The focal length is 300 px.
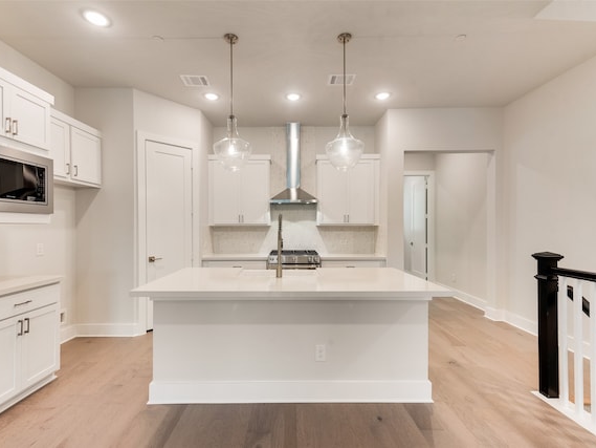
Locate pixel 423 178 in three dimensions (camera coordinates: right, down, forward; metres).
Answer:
(2.51, -0.90, 6.10)

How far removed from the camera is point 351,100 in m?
3.81

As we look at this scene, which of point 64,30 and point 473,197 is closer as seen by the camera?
point 64,30

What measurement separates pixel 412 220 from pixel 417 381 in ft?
15.6

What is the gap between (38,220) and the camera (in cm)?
231

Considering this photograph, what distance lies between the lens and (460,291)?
517 cm

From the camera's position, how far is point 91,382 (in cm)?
244

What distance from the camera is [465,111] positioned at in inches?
162

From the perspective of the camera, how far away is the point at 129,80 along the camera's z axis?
3.24 m

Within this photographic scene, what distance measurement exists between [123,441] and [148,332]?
1956 mm

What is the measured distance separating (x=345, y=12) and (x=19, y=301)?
3.15 metres

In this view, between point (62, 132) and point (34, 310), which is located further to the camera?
point (62, 132)

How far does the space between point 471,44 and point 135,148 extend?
11.7 feet

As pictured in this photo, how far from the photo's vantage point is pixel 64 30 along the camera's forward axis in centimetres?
241

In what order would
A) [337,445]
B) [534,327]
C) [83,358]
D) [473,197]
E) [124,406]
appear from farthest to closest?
[473,197], [534,327], [83,358], [124,406], [337,445]

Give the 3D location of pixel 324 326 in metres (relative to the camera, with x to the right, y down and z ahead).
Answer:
(0.19, 0.75, 2.20)

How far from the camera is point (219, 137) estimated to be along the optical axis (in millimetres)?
4857

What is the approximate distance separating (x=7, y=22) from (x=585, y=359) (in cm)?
595

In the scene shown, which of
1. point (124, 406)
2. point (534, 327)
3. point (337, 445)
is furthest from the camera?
point (534, 327)

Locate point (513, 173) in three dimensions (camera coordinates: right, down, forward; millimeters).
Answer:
(2762, -644, 3941)

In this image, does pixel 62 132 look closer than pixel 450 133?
Yes

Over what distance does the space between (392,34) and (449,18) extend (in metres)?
0.42

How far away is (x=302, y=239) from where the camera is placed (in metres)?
4.86
